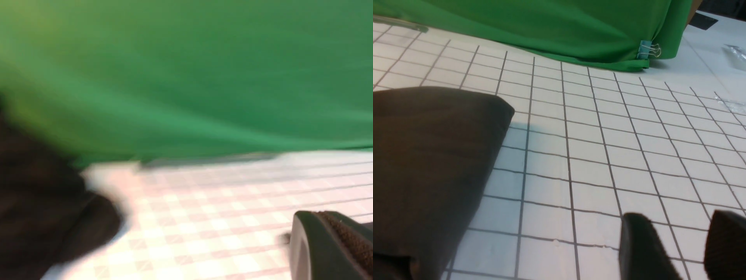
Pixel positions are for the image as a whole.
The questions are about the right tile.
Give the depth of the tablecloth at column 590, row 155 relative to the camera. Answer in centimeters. 40.8
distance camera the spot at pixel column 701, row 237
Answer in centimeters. 33.3
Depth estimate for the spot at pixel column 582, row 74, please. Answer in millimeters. 610
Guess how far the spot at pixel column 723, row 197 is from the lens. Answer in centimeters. 39.4
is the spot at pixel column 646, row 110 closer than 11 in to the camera No
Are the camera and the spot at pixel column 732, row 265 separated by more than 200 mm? No
